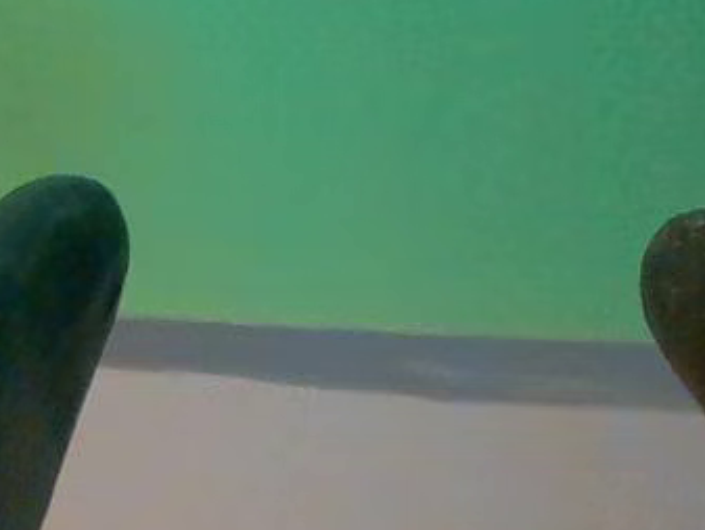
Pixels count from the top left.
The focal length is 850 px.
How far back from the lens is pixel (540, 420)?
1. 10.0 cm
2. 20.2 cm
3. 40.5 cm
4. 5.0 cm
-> 3. 40.5 cm
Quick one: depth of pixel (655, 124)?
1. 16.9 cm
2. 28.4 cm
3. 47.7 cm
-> 2. 28.4 cm
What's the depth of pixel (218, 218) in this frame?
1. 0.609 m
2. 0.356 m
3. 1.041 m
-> 2. 0.356 m
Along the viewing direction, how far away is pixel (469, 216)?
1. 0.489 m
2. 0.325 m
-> 2. 0.325 m
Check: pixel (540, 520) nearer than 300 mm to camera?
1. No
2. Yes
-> 1. No
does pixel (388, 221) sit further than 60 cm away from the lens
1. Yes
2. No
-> 2. No
